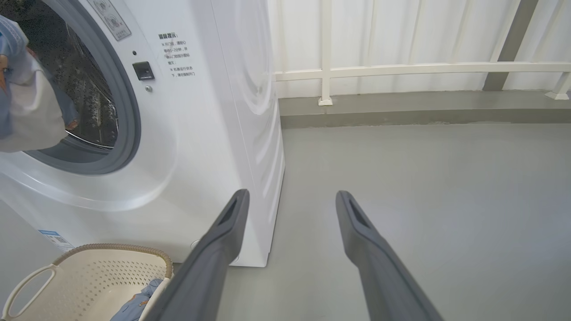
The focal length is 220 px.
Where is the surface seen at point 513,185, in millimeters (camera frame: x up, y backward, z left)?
(-76, -641, -696)

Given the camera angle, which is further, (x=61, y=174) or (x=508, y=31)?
(x=508, y=31)

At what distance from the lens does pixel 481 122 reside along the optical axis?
3.113 feet

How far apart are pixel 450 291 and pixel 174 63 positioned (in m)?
0.620

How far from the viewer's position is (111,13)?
9.37 inches

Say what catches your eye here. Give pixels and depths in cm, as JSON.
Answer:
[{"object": "white railing", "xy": [401, 68], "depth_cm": 100.0}, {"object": "machine", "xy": [214, 134], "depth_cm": 29.8}]

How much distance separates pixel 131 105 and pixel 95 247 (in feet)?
1.217

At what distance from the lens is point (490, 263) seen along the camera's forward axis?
464 mm

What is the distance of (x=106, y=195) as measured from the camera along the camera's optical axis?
428 mm

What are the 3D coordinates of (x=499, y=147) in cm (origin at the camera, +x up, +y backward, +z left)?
(4.8, -79.9, -81.0)

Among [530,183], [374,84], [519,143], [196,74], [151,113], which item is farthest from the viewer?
[374,84]

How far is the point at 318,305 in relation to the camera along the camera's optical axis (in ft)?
1.447

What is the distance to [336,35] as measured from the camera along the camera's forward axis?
98.2 centimetres

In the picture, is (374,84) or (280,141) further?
(374,84)

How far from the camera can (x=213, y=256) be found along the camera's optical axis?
69mm

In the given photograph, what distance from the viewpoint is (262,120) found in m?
0.479

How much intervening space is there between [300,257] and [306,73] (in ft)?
2.654

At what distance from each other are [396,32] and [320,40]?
1.088 ft
